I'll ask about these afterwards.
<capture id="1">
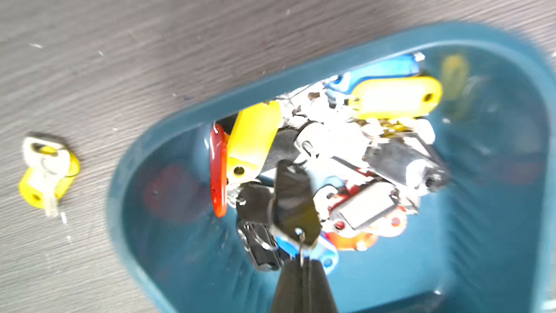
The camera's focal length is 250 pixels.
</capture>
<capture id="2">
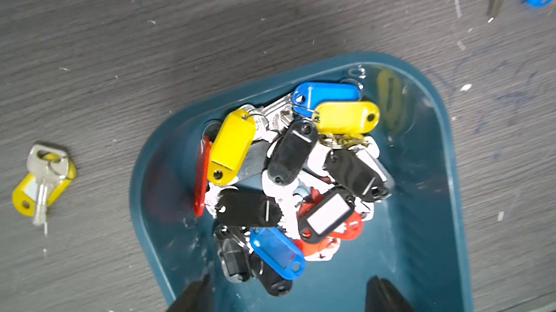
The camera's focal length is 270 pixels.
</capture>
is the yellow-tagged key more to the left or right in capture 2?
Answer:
left
